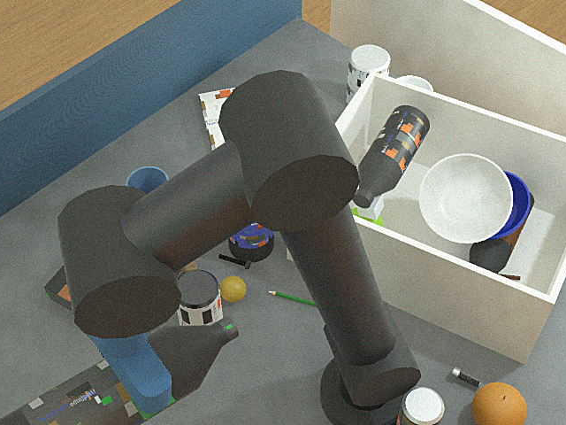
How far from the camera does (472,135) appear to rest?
135.0 cm

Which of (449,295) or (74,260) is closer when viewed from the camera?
(74,260)

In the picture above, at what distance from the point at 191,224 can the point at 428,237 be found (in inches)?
29.00

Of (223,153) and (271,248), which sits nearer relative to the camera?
(223,153)

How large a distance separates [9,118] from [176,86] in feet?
1.20

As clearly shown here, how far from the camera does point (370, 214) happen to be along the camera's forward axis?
1.29 metres

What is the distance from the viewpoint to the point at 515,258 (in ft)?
4.38

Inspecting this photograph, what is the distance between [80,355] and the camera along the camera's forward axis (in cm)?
123.2

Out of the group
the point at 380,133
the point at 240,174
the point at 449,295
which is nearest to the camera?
the point at 240,174

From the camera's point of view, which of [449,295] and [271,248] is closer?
[449,295]

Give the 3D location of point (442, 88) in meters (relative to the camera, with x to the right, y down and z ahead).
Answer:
(0.335, -0.260, 1.727)

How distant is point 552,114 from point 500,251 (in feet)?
1.33

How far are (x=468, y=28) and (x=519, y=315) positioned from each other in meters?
0.66

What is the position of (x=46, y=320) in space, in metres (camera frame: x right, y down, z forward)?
(-0.373, 0.169, 1.270)

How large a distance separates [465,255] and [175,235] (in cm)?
74.9

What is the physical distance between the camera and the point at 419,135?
51.49 inches

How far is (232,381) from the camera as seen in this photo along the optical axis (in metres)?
1.21

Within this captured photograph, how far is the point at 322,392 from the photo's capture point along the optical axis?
1159mm

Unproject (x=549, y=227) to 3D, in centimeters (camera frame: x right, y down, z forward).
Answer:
(44.4, 2.4, 137.4)

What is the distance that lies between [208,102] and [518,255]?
2.066 feet

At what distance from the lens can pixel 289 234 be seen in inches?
30.46

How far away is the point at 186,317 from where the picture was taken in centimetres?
117.2

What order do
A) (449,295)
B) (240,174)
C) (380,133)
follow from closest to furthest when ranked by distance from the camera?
(240,174), (449,295), (380,133)
